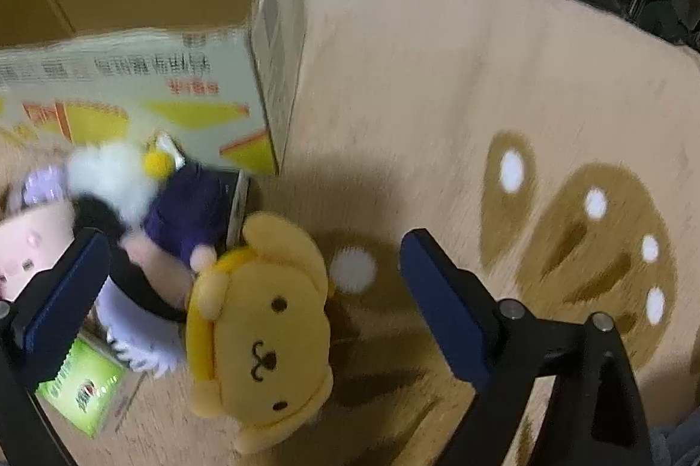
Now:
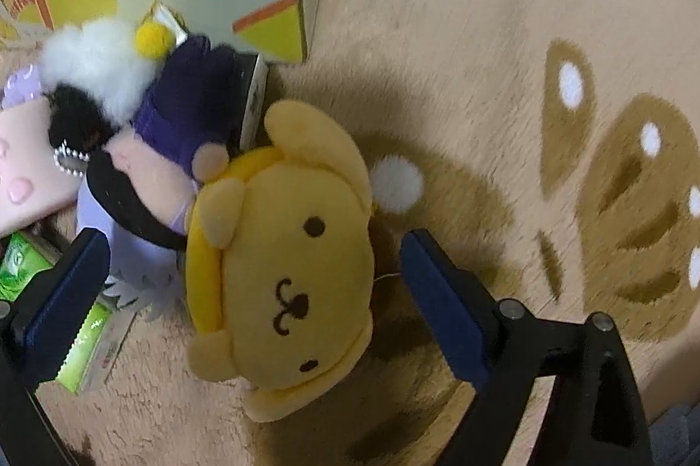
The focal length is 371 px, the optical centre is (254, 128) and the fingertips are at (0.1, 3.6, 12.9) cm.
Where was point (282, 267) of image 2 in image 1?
[256, 333]
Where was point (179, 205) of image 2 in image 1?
[181, 290]
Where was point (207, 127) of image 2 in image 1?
[200, 232]
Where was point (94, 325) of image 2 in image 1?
[110, 381]
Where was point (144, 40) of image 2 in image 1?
[151, 164]
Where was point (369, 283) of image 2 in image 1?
[326, 345]
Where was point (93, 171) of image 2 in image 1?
[112, 262]
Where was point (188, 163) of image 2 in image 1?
[186, 259]
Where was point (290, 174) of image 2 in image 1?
[261, 268]
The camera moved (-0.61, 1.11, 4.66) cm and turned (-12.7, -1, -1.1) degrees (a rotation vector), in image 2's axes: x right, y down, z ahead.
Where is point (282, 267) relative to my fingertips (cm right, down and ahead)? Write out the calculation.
Match in image 1: (256, 333)
Lens distortion: too large to triangulate
Estimated depth ≈ 10.3 cm
Right of the camera ≈ 0.8 cm
Down from the camera ≈ 4.1 cm
Offset = (right, down, depth) − fingertips = (0.8, 4.1, 10.3) − (0.1, 3.6, 12.9) = (0.7, 0.5, -2.6) cm
Between the fingers? maybe
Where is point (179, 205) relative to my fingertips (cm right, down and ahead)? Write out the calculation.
Match in image 1: (181, 290)
Lens distortion: too large to triangulate
Estimated depth ≈ 12.6 cm
Right of the camera = (x − centre x) × depth / focal length = (179 − 254) × 12.6 / 371 = -2.5 cm
Down from the camera = (y − centre y) × depth / focal length = (205 − 128) × 12.6 / 371 = 2.6 cm
Offset = (right, down, depth) − fingertips = (-2.5, 2.6, 12.6) − (0.1, 3.6, 12.9) = (-2.6, -1.0, -0.3) cm
Between the fingers? maybe
